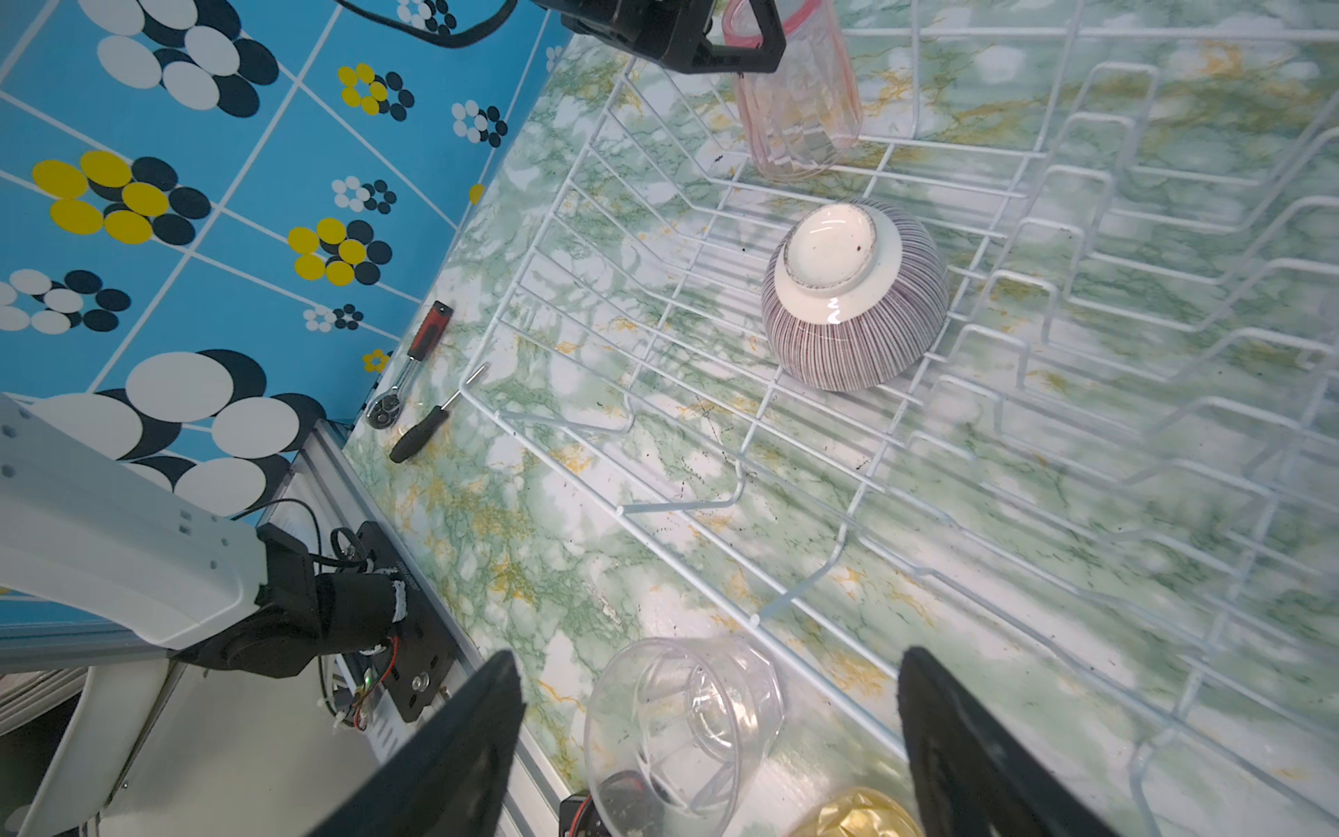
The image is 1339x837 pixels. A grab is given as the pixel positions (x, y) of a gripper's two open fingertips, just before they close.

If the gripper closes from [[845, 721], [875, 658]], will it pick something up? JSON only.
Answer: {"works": false, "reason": "off_balance"}

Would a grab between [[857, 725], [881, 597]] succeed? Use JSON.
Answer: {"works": false, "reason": "off_balance"}

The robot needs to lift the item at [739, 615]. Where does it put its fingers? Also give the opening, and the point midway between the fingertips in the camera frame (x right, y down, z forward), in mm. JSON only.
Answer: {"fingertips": [[719, 613], [746, 561]], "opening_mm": 26, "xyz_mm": [12, 82, 225]}

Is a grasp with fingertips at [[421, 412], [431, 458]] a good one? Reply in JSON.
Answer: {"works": true}

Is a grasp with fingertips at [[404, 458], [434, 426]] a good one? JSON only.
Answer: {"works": false, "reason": "finger_hits_object"}

